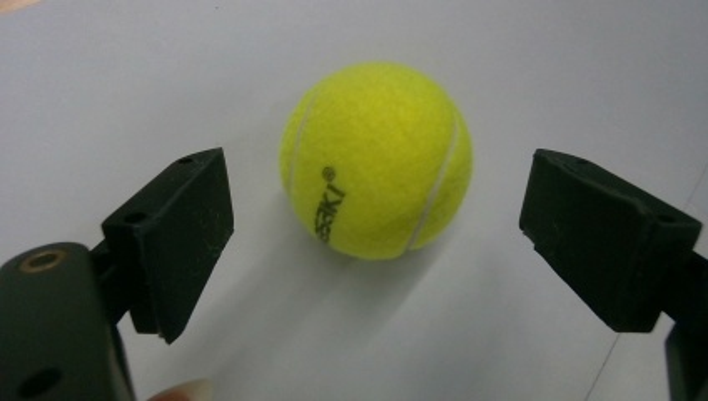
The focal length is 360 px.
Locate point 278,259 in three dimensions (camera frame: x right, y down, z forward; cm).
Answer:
(-3.0, 2.3, 14.1)

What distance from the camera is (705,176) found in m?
0.199

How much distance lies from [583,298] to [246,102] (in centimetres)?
15.3

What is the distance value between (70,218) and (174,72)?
0.080 metres

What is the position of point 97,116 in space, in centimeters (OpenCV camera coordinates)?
(-11.2, -3.7, 15.8)

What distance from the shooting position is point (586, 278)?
0.264 ft

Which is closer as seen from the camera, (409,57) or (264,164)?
(264,164)

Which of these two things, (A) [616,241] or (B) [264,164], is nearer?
(A) [616,241]

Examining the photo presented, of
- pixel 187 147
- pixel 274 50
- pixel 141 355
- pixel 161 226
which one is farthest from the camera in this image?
pixel 274 50

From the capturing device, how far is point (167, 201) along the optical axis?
7.2 cm

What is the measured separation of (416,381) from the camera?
0.129 metres

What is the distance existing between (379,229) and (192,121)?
0.107m

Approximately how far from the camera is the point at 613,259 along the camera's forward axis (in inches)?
2.88

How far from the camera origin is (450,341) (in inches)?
5.41

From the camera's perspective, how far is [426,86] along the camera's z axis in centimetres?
10.9

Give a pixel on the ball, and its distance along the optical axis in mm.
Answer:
[376, 157], 99 mm

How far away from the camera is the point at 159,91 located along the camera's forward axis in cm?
16.8

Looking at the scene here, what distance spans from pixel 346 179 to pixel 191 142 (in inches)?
3.60
